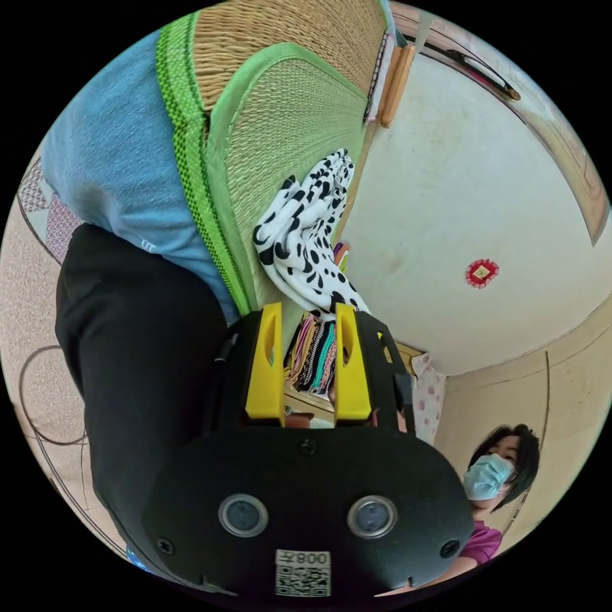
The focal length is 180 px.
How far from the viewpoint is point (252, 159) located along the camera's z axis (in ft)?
0.400

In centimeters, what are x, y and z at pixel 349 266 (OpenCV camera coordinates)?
(48.9, -51.9, 207.2)

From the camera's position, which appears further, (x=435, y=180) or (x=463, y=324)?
(x=463, y=324)

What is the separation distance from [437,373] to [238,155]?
4.534 m

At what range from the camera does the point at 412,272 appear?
1724mm

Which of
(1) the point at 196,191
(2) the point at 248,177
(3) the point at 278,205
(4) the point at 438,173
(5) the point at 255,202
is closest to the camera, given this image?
(1) the point at 196,191

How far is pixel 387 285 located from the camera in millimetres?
2051

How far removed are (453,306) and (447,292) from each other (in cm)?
26.3

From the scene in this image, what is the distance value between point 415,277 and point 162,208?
2126mm

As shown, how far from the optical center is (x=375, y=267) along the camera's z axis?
190.7 cm

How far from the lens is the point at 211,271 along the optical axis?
17.4cm

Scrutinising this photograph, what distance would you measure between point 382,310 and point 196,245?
263.7 centimetres

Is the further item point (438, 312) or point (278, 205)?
point (438, 312)

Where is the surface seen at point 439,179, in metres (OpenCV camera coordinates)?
(0.957, -0.950, 0.876)

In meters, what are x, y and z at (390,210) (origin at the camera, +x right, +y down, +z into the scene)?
(0.700, -0.845, 1.294)

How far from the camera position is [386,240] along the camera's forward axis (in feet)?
5.143

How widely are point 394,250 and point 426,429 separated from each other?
293.9 centimetres

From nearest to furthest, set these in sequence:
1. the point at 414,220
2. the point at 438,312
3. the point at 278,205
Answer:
the point at 278,205 → the point at 414,220 → the point at 438,312

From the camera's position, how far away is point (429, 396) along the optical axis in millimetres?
2536

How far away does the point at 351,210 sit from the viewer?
4.758ft

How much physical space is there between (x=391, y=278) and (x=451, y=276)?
2.268ft

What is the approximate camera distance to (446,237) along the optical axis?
1220 millimetres

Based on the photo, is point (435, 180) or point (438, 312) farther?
point (438, 312)
